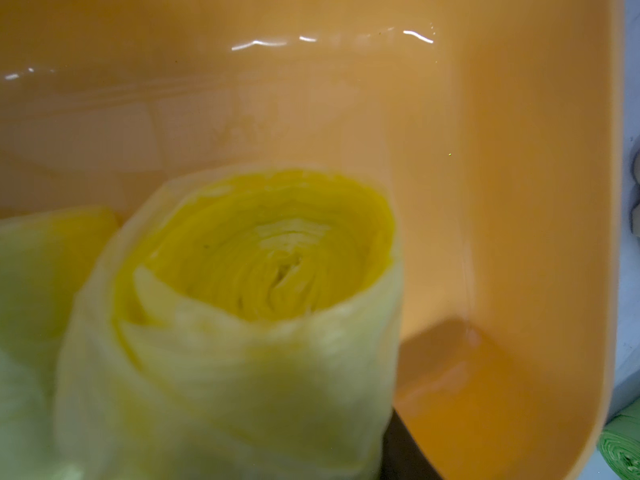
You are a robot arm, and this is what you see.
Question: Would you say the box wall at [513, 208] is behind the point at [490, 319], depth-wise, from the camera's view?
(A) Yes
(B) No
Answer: (B)

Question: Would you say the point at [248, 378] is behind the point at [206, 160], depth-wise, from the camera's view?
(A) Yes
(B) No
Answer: (B)

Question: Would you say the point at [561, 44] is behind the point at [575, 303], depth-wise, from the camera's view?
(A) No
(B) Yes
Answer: (A)

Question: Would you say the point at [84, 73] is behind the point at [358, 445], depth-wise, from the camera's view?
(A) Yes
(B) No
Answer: (A)

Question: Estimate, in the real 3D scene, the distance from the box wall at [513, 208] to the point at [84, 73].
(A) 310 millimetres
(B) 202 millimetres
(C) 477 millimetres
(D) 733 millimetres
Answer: (B)

